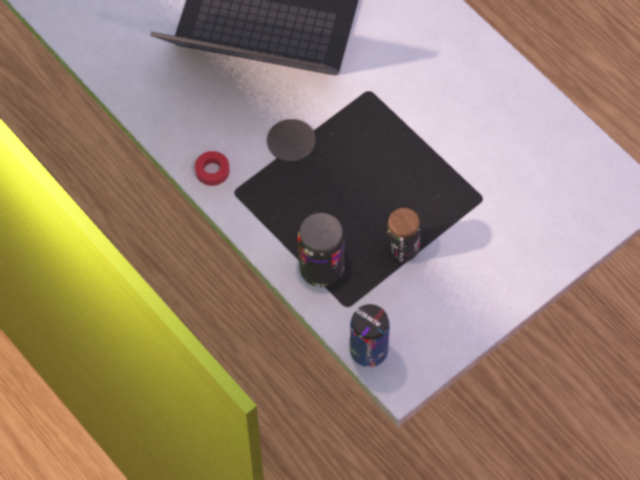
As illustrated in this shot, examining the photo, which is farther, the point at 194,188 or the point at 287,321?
the point at 287,321

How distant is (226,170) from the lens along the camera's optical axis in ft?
11.417

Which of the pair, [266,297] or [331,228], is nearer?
[331,228]

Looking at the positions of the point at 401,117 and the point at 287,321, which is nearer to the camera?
the point at 401,117

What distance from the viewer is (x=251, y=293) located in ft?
13.628

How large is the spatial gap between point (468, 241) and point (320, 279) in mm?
291

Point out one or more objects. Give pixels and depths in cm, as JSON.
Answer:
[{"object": "coaster", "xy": [291, 140], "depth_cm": 352.7}, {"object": "jar", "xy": [321, 250], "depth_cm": 325.9}]

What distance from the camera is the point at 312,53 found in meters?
3.608

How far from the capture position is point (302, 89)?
3585mm

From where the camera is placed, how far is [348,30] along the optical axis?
3634 millimetres

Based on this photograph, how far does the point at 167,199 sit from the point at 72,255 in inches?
50.53

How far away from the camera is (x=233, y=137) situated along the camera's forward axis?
3.536 m

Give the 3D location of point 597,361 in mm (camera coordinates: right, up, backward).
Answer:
(606, -266, -4070)

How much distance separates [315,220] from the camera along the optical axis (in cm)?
328.5

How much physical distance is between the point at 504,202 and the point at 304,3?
580 mm

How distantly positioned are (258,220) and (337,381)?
0.709 metres

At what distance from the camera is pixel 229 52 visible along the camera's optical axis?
3.497 meters

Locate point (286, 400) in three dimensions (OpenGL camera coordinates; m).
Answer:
(-0.073, -0.348, -4.032)
